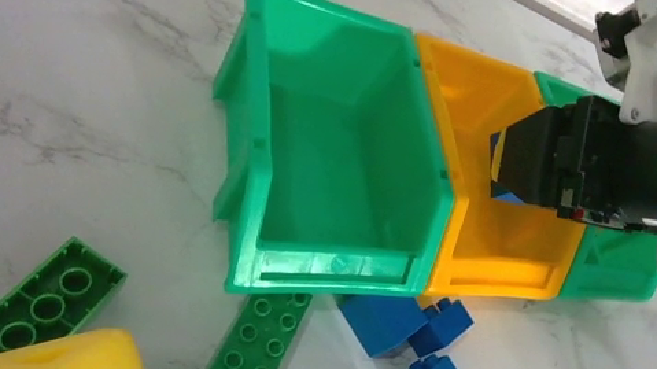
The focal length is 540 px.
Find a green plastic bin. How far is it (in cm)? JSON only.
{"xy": [333, 198], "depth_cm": 36.9}
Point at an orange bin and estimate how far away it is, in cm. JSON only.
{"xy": [495, 237], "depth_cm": 43.6}
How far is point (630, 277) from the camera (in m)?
0.436
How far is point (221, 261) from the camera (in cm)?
31.2
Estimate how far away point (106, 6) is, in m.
0.347
